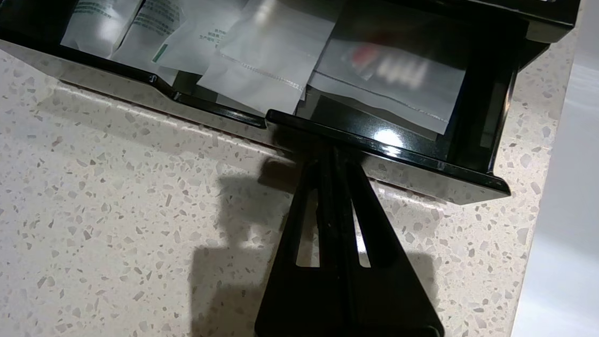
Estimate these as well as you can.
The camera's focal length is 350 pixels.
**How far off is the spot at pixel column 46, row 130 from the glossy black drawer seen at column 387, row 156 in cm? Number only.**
17.9

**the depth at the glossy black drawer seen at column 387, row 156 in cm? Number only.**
11.9

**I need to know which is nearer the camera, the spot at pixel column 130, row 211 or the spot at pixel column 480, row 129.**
spot at pixel column 480, row 129

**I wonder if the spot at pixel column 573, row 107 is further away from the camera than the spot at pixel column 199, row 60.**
yes

